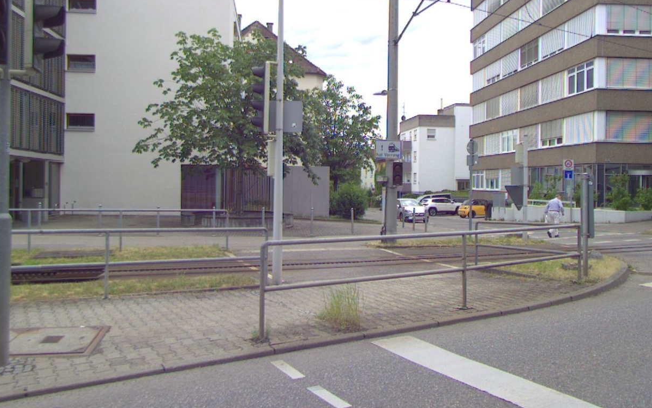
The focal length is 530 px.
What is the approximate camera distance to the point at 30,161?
20.8 metres

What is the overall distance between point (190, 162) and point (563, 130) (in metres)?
26.8

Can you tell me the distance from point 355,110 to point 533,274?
23966mm

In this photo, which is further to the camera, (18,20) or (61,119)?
(61,119)

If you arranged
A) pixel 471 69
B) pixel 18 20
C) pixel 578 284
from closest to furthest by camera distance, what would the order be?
pixel 18 20, pixel 578 284, pixel 471 69

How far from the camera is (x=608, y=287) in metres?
7.92

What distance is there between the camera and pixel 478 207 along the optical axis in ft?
142

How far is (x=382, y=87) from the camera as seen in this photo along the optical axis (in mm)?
14464

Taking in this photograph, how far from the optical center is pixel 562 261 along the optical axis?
9.34 meters

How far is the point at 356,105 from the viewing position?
1238 inches

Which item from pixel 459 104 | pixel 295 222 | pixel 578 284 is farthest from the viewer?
pixel 459 104

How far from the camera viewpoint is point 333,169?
102 feet

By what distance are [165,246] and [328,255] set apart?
368 centimetres

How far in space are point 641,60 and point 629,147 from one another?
217 inches

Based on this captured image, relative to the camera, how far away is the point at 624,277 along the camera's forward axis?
29.4ft

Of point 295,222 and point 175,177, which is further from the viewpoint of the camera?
point 175,177

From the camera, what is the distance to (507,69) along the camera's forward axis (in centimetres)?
4897

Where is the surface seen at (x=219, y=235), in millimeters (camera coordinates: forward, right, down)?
(15476, -3123, 887)

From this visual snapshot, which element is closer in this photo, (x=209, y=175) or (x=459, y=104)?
(x=209, y=175)

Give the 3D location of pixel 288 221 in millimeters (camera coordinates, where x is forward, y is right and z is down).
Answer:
(20630, -1479, 622)

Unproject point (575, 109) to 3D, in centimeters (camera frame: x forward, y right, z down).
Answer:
(3625, 1708, -626)

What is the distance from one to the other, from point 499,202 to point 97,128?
2549 centimetres

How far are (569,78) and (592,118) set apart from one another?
176 inches
